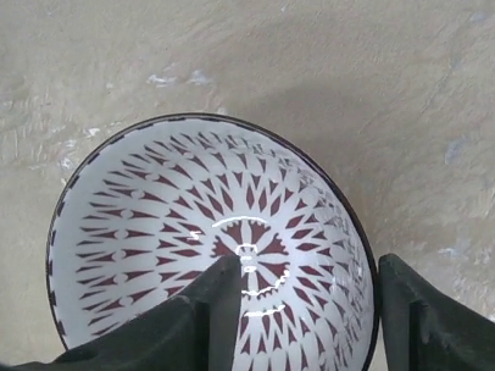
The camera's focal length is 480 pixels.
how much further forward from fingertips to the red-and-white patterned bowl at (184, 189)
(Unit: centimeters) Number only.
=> 4.0
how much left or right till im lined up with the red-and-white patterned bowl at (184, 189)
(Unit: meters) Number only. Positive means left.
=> 0.048
